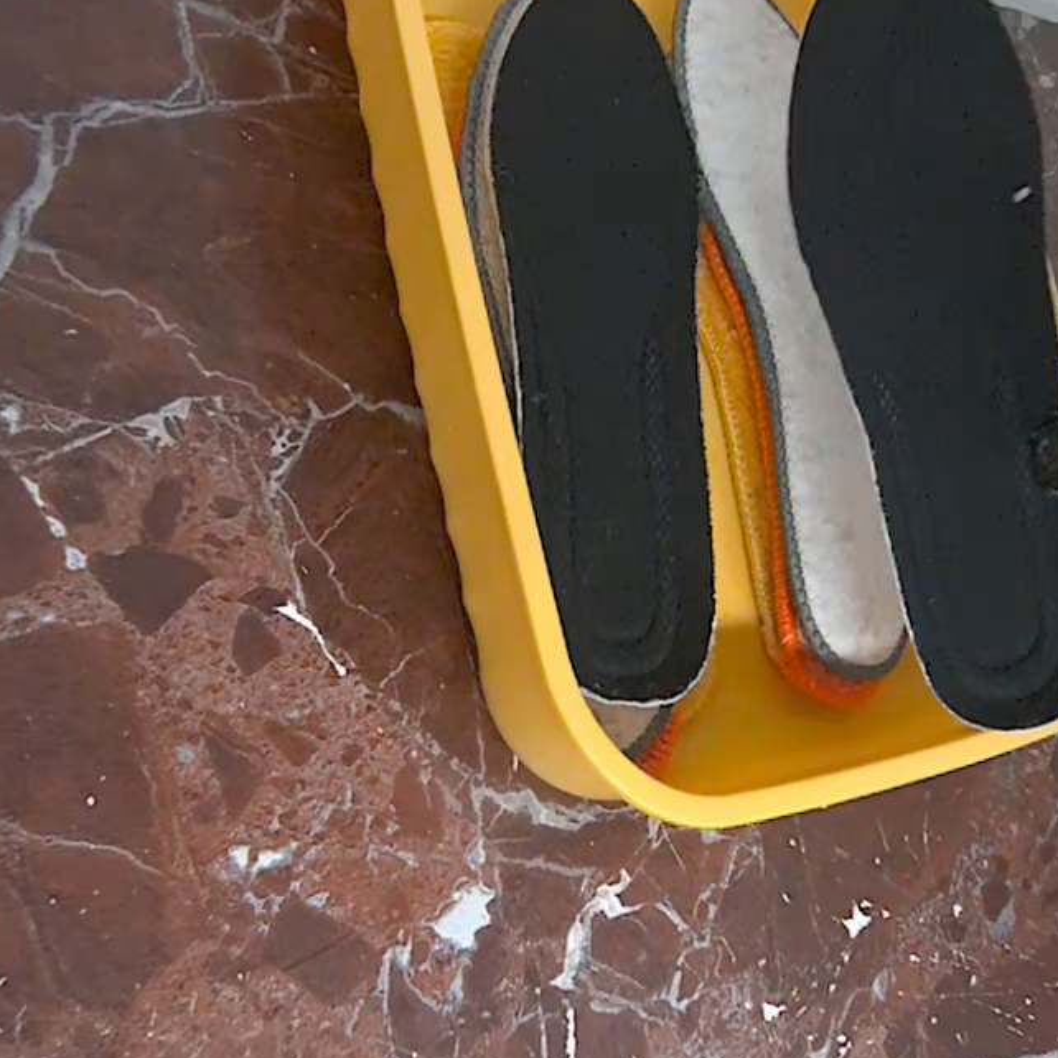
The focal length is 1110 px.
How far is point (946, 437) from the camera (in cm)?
35.3
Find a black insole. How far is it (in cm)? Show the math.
Location: (910, 155)
Edges: (838, 347), (1053, 317)
Apparent size = √((1053 − 838)² + (347 − 317)²) = 217 px
Physical size ≈ 6.8 cm
Distance from the camera = focal length × physical size ÷ apparent size = 1110 × 6.8 ÷ 217 = 34.8 cm
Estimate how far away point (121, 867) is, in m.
0.292
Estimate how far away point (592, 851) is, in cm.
35.9
